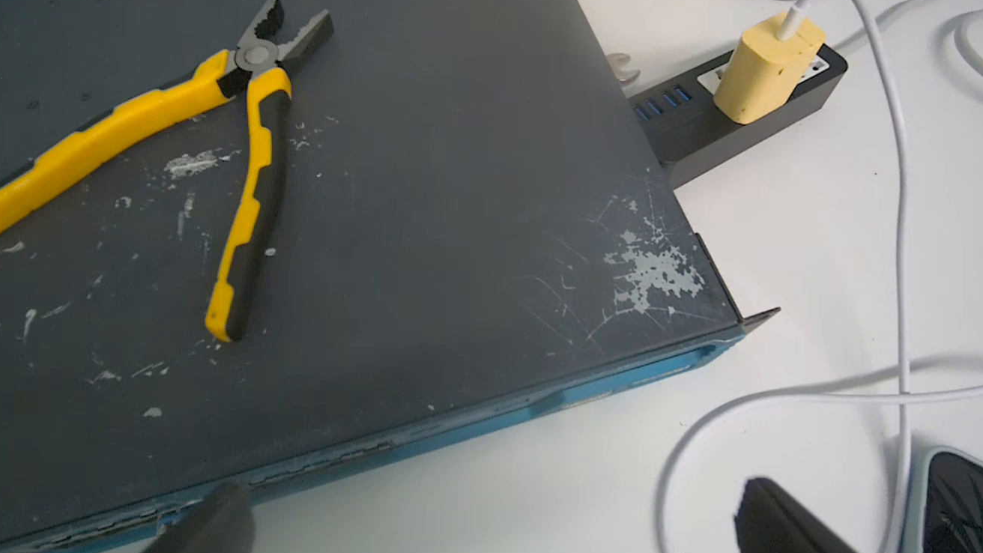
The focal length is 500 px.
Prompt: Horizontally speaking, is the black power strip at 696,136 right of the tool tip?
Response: Yes

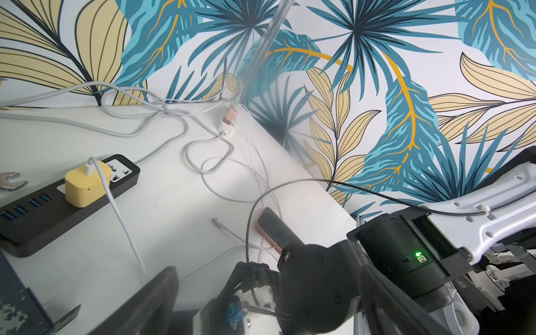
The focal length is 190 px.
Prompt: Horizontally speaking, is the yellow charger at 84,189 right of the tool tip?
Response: No

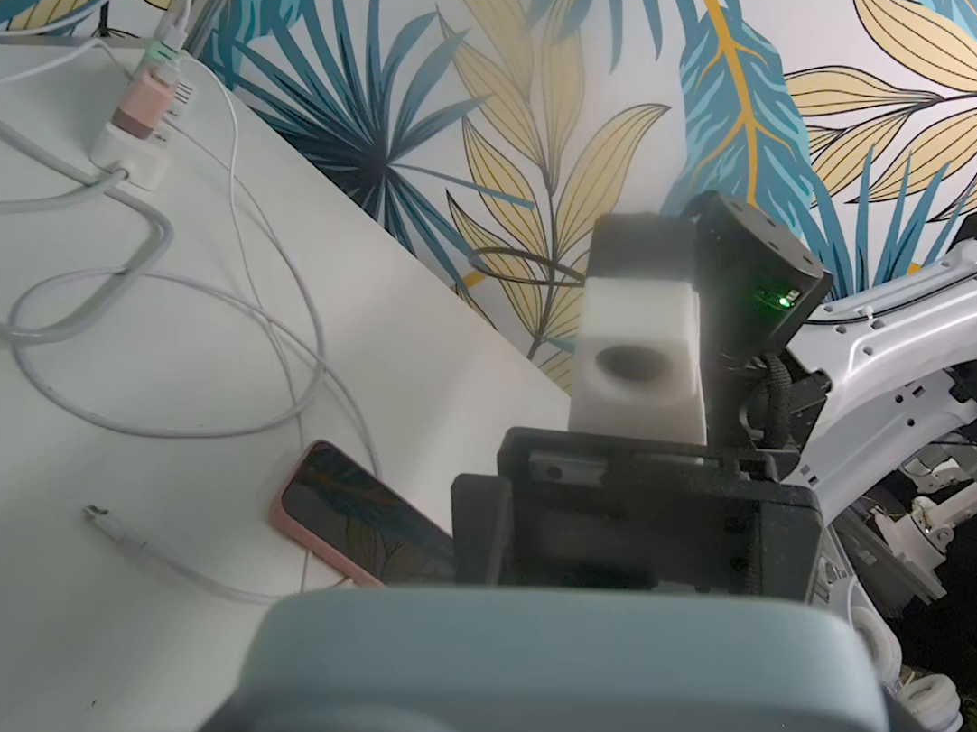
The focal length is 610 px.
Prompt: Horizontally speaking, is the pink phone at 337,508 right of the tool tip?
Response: No

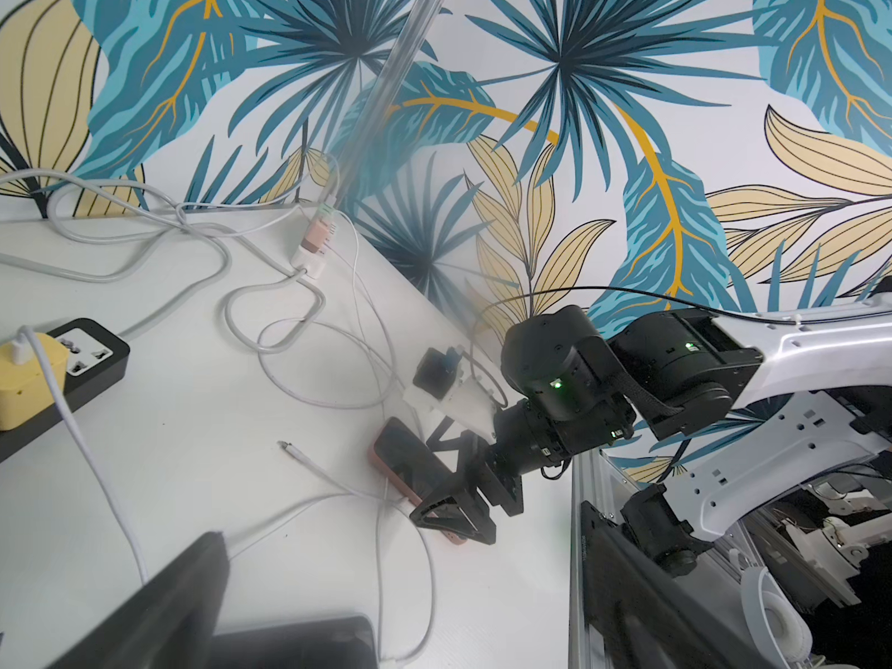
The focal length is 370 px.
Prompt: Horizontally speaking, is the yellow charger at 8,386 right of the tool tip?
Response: No

